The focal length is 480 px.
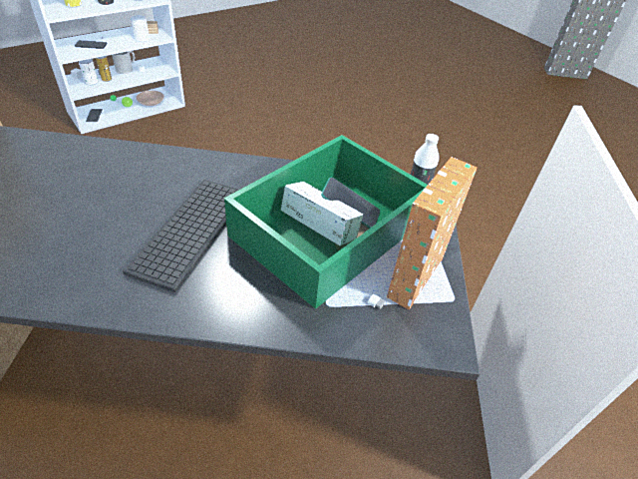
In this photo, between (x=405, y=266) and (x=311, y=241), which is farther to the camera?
(x=311, y=241)

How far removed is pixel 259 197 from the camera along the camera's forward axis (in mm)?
1156

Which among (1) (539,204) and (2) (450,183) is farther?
(1) (539,204)

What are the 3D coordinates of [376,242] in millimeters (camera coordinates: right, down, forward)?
(130, 8, 1085)

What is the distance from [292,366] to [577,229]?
100.7cm

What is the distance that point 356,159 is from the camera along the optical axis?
1.29 metres

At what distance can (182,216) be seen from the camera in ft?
3.88

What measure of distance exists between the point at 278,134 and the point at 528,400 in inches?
75.28

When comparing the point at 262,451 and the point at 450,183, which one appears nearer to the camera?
the point at 450,183

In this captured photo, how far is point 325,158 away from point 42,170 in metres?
0.76

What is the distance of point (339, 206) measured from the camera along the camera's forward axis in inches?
44.55

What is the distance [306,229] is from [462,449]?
0.90 m

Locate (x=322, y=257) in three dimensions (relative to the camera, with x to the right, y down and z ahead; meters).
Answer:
(0.008, 0.044, 1.135)

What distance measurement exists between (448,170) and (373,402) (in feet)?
3.12

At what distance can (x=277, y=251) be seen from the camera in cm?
102.9

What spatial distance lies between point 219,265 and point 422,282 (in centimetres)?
45.7

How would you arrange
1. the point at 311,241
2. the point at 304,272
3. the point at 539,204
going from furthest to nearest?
the point at 539,204 > the point at 311,241 > the point at 304,272

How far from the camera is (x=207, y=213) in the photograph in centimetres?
119.7

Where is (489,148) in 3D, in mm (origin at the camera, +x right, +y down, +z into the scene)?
(981, -523, 2749)

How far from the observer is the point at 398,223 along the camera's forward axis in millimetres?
1119

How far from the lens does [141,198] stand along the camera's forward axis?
124.3 cm

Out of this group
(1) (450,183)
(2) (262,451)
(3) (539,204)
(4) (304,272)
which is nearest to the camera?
(1) (450,183)

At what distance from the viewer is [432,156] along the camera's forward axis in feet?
4.00
